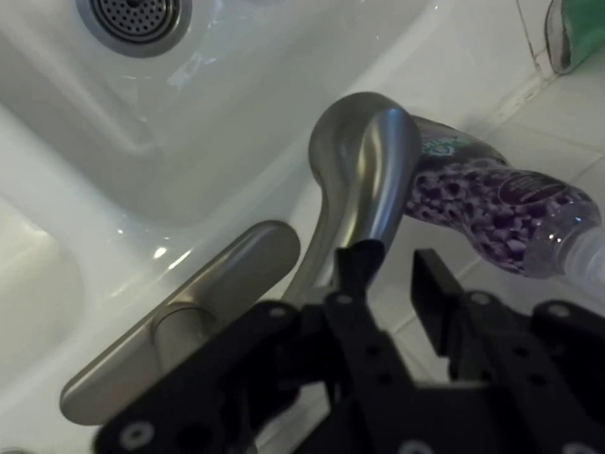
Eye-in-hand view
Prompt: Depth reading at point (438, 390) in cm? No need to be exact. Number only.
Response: 9

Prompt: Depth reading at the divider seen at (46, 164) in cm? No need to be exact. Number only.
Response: 37

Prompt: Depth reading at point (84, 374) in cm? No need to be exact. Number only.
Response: 42

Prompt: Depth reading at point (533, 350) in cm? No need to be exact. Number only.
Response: 10

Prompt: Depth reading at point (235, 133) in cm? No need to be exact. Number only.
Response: 49

